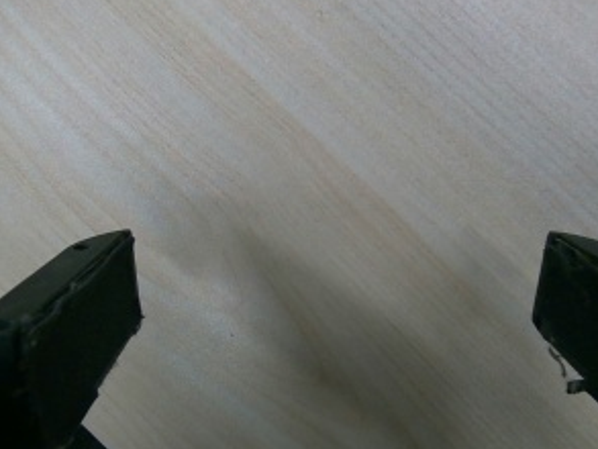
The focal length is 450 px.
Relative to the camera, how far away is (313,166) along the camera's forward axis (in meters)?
0.11

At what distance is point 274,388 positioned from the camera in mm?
119

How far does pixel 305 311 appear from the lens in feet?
0.38

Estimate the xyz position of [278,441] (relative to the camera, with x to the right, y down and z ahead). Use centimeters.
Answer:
(-0.6, 5.9, 12.1)

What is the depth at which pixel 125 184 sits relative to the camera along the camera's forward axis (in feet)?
0.38

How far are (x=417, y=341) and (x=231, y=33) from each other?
90mm

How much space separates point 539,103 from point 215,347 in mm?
101

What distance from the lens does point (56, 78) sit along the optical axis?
0.376 feet

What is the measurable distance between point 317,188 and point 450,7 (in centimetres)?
5.3

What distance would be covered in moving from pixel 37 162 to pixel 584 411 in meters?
0.16

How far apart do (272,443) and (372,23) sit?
0.367 feet

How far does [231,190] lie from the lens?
0.11m

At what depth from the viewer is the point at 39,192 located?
0.12 metres

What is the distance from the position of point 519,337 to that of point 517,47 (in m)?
0.07

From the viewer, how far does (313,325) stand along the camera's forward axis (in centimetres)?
11.6

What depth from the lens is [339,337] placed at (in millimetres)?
115

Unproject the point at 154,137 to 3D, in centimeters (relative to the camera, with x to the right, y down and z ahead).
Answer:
(-3.7, -2.2, 11.4)

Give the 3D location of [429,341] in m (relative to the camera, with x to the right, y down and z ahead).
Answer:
(0.033, 0.030, 0.113)
